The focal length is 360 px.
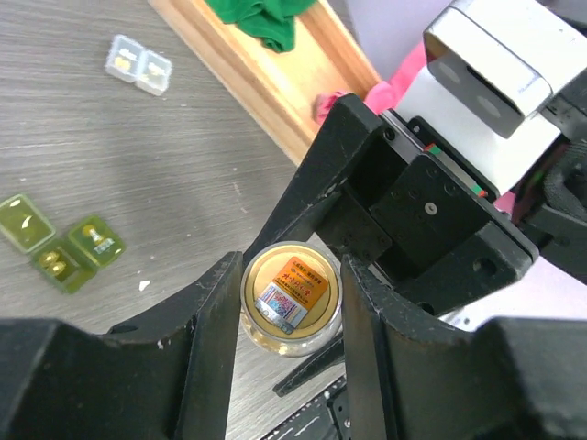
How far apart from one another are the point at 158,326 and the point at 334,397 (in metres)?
0.049

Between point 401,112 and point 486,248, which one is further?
point 401,112

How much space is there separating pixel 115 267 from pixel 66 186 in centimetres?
8.1

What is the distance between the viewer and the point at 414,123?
6.24 inches

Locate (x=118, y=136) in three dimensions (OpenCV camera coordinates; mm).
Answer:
(-171, -83, 349)

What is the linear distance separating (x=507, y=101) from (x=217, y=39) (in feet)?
1.230

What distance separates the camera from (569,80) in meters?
0.097

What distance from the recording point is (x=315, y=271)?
5.62 inches

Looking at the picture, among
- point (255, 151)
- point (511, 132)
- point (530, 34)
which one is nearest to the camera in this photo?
point (530, 34)

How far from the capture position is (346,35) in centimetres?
57.0

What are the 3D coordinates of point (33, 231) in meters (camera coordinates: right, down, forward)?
(-0.197, 0.008, 0.269)

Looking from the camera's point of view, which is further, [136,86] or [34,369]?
[136,86]

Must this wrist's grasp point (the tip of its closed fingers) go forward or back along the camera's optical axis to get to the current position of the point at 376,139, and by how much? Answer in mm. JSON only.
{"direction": "forward", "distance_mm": 19}

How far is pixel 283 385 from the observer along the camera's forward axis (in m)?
0.174

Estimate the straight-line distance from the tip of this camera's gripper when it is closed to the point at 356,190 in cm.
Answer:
6.3

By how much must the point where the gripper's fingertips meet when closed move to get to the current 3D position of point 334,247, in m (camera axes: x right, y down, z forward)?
(0.027, -0.001, 0.070)

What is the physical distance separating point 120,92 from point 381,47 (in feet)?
1.705

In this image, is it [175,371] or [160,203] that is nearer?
[175,371]

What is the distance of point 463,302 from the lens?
0.143 meters

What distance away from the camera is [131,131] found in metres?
0.359

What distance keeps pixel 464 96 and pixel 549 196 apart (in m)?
0.098

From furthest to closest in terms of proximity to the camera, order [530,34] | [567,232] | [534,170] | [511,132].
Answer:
[534,170] → [567,232] → [511,132] → [530,34]

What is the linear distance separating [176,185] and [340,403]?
13.13 inches

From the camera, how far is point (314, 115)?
1.786 ft

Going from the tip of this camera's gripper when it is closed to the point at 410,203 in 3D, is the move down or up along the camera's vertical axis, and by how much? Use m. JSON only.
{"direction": "up", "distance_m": 0.025}

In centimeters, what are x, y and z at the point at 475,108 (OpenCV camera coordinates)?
(6.9, -4.3, 13.5)

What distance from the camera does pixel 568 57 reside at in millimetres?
97
